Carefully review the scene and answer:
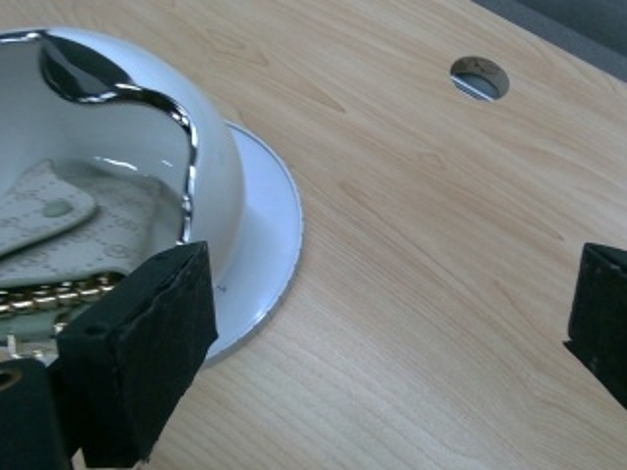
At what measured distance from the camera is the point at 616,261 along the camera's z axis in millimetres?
75

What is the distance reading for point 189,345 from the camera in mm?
84

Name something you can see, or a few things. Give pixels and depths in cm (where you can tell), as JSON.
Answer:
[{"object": "pale patterned pouch", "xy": [28, 235], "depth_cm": 16.1}, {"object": "gold chain", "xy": [22, 298]}]

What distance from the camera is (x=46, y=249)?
161 millimetres

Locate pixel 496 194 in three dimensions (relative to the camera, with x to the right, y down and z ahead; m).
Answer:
(0.126, -0.028, 0.282)

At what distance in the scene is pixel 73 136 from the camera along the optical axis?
216 millimetres

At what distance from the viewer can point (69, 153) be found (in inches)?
8.67

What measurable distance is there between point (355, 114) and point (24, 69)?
7.67 inches

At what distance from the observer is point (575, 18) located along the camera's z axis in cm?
127.8

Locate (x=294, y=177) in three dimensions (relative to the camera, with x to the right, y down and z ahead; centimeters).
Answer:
(-1.1, -3.8, 28.1)

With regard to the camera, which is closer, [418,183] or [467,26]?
[418,183]

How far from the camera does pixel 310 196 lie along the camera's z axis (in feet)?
0.902

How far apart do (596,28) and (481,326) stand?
148.0 cm

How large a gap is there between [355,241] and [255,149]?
8.7 centimetres

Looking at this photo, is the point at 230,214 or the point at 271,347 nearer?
the point at 230,214

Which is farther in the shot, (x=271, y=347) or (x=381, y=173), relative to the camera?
(x=381, y=173)

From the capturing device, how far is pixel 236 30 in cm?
34.1

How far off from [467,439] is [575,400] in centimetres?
6.7
